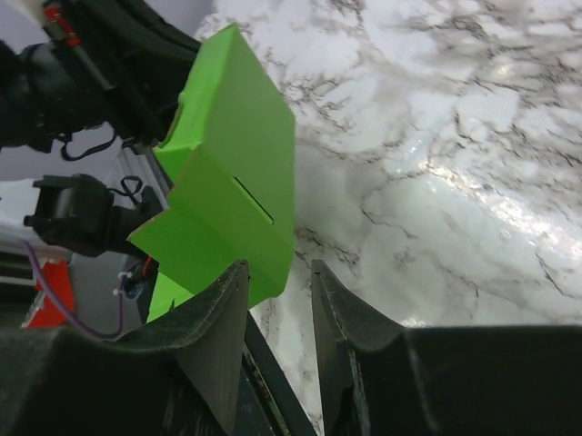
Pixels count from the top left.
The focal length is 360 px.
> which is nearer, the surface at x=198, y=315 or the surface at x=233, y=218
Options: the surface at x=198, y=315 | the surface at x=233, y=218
the surface at x=198, y=315
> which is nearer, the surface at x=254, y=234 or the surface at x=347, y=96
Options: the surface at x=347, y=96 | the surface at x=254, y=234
the surface at x=254, y=234
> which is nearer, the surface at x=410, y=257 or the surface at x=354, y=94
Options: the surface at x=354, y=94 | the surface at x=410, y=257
the surface at x=410, y=257
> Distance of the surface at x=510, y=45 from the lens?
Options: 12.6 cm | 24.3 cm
24.3 cm
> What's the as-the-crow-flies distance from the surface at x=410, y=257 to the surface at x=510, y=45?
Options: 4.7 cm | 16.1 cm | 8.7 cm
16.1 cm
